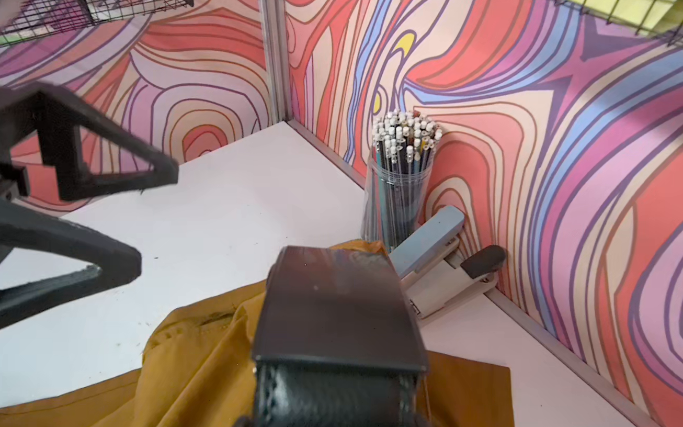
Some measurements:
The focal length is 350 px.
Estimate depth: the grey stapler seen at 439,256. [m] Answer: 0.523 m
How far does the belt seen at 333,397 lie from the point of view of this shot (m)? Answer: 0.074 m
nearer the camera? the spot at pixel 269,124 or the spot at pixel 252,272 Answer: the spot at pixel 252,272
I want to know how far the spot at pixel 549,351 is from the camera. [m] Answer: 0.452 m
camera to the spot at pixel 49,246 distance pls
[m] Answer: 0.130 m
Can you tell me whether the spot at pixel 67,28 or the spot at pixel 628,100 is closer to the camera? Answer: the spot at pixel 628,100
